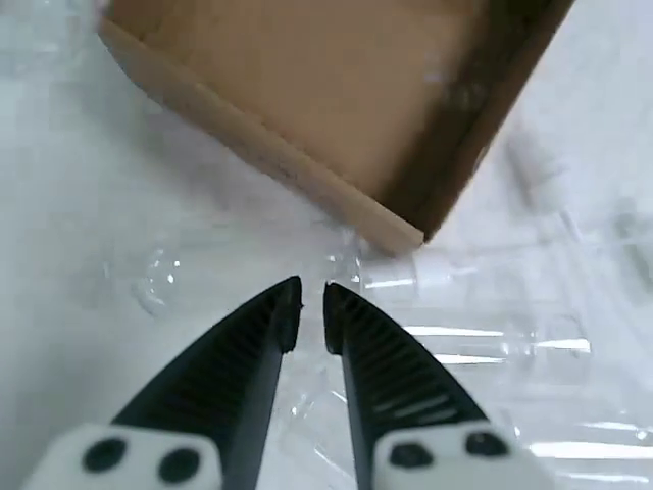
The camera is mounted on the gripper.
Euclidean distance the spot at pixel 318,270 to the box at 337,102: 0.091 m
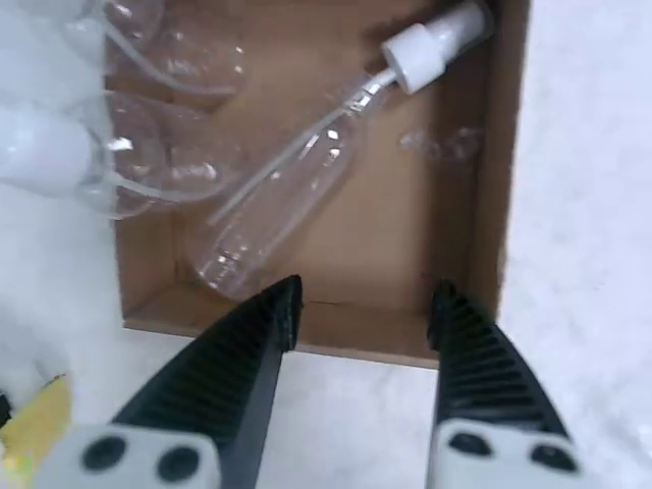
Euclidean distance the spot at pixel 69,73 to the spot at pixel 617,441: 0.326 m
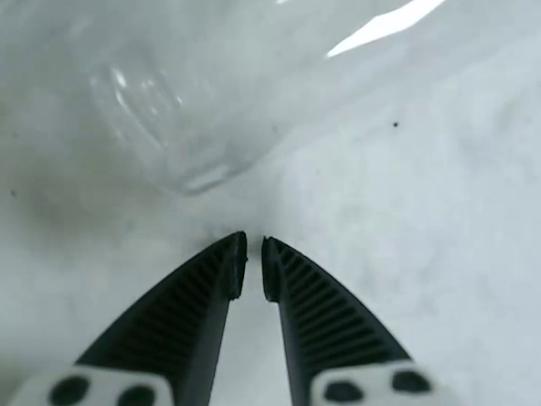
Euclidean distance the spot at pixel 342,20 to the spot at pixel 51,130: 0.091 m
